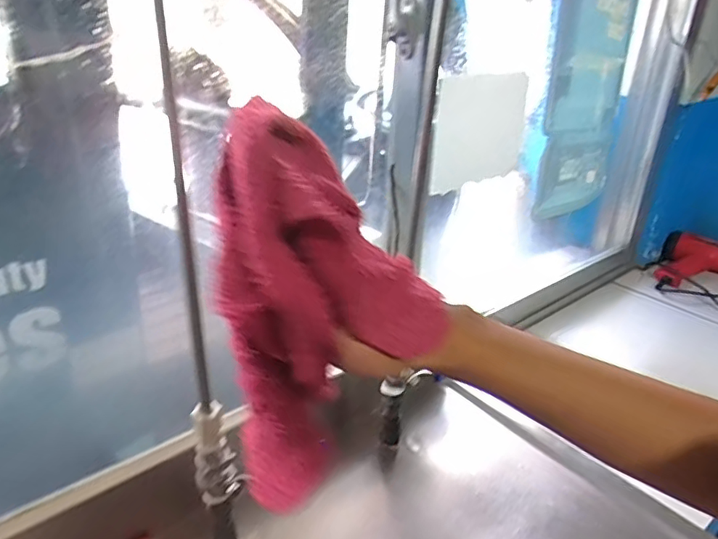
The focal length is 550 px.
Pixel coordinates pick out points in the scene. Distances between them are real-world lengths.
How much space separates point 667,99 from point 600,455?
989mm

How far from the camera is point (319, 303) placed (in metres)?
0.27

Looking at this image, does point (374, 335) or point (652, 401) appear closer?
point (374, 335)

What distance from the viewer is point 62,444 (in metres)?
1.12

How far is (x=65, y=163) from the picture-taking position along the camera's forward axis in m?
0.97

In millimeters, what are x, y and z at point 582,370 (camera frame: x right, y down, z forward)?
(140, 63, 346)

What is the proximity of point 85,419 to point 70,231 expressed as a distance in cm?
40.1

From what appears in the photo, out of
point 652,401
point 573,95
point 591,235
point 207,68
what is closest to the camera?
point 652,401

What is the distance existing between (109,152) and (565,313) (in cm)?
94.4

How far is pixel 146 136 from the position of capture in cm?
239.8

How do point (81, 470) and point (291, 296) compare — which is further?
point (81, 470)

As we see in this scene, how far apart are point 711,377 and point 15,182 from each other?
1372 mm

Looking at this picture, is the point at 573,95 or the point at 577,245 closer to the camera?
the point at 573,95

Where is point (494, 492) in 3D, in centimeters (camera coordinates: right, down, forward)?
(16.8, 27.7, 68.3)

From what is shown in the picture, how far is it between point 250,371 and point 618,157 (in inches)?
45.87

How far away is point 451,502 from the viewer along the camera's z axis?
67.9 centimetres

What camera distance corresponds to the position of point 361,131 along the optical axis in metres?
2.60

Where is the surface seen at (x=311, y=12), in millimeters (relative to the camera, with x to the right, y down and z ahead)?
(-122, -652, 1399)

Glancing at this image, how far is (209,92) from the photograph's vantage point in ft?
5.47

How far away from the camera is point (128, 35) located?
2.21 meters

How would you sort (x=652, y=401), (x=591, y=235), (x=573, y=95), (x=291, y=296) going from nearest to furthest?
1. (x=291, y=296)
2. (x=652, y=401)
3. (x=573, y=95)
4. (x=591, y=235)

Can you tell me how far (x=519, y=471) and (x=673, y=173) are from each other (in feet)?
2.98

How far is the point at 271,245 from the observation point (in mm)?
258
